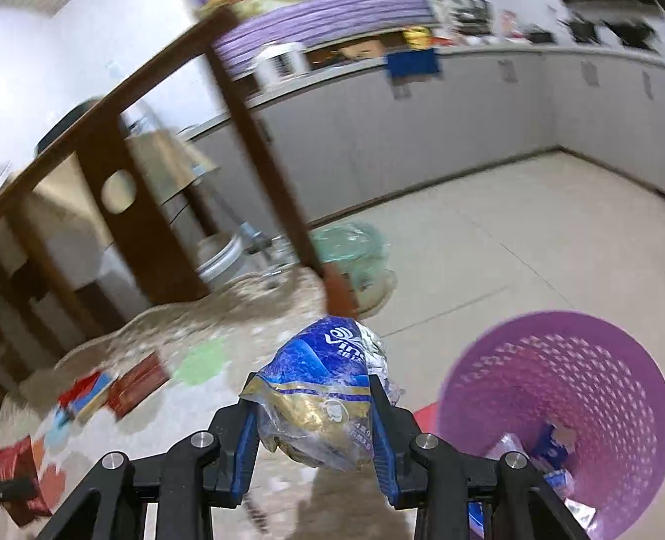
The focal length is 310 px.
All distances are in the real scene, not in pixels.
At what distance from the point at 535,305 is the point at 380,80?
1228 mm

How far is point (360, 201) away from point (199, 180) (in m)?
0.847

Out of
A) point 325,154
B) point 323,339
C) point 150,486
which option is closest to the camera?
point 150,486

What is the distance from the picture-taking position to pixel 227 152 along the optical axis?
1373 millimetres

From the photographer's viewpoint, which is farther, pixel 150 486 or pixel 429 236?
pixel 429 236

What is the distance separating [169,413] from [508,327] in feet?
1.128

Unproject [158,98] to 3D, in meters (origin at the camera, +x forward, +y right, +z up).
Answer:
(1.575, -1.119, 1.188)

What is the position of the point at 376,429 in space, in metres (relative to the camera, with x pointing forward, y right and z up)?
(0.087, 0.015, -0.050)

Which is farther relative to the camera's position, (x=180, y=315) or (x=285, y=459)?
(x=180, y=315)

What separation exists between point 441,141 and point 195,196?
4.138 ft

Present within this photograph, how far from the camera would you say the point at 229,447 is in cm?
6.9

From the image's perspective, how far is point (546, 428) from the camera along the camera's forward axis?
0.253 meters

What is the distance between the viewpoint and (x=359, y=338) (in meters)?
0.126

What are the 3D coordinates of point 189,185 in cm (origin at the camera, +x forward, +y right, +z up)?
(101.1, -51.4, 32.0)

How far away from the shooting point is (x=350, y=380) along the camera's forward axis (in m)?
0.103

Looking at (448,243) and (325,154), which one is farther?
(325,154)

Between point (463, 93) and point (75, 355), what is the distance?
1886 millimetres

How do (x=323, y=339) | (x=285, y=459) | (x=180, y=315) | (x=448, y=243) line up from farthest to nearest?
(x=448, y=243)
(x=180, y=315)
(x=285, y=459)
(x=323, y=339)

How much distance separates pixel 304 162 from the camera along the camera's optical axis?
1465 mm

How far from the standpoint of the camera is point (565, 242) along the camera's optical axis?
0.879m

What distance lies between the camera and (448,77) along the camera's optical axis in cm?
131.8

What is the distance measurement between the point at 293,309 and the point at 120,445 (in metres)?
0.259

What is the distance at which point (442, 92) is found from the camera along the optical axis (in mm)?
1359
